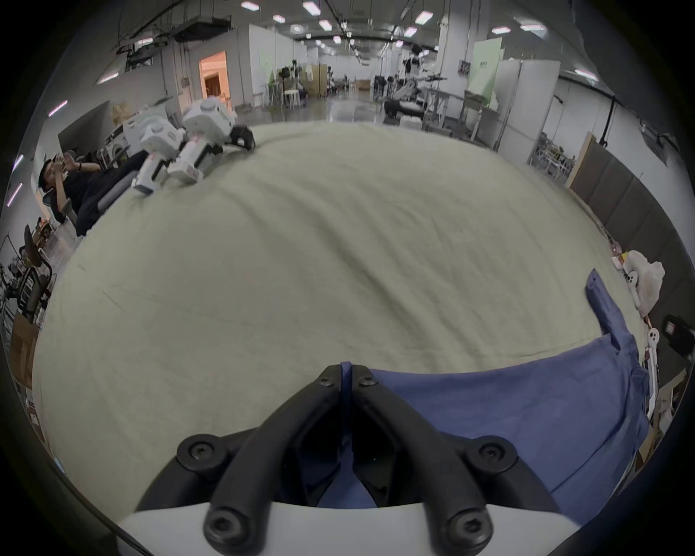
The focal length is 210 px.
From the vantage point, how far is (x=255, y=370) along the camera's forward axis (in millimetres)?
136

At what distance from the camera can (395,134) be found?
0.53 meters

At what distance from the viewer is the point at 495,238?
24.3 centimetres

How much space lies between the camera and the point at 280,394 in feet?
0.42

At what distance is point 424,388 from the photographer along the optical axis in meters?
0.13

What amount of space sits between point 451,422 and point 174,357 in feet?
0.77

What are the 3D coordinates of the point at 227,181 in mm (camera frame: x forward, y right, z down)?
(316, -228, -183)

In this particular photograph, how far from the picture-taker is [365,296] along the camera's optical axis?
179 millimetres

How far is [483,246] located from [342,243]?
0.18 metres

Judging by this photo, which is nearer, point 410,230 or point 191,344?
point 191,344

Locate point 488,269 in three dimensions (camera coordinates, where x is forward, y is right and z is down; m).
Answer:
(0.205, 0.165, -0.010)

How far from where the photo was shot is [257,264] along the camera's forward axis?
19.6 centimetres

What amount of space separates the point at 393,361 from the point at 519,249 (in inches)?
10.29

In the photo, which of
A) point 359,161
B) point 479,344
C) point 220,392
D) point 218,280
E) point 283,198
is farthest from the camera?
point 359,161

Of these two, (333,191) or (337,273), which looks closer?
(337,273)

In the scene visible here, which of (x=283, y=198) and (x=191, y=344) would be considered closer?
(x=191, y=344)

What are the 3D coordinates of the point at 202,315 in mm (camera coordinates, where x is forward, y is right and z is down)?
(159, -137, 34)

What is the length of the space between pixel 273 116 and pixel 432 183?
4.62 metres

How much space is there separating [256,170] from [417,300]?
368 mm

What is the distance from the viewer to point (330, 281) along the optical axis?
187 millimetres

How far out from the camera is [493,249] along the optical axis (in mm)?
227

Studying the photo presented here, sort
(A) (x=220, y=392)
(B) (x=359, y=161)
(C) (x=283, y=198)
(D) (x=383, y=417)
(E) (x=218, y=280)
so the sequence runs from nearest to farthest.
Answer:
(D) (x=383, y=417) < (A) (x=220, y=392) < (E) (x=218, y=280) < (C) (x=283, y=198) < (B) (x=359, y=161)

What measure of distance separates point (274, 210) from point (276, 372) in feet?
0.66
